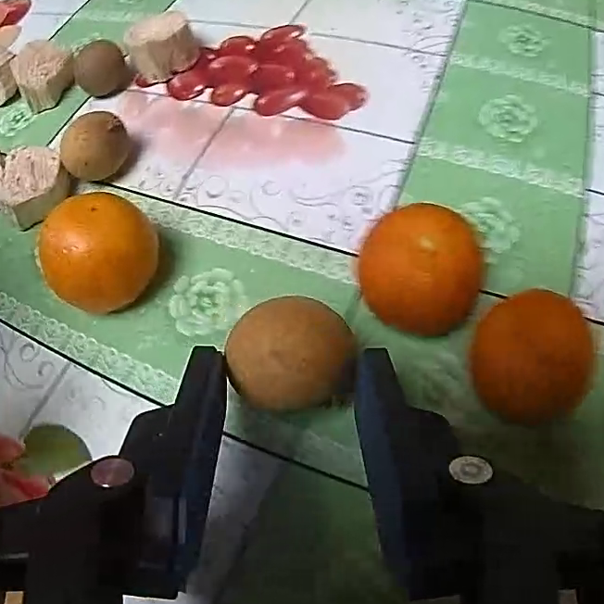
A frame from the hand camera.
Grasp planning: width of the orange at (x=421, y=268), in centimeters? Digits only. 3.1
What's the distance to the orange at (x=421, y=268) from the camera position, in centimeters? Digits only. 12.9
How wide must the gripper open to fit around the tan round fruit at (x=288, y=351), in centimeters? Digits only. 2.8
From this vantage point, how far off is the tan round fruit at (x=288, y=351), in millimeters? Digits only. 114
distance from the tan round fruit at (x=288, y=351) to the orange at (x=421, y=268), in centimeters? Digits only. 3.8
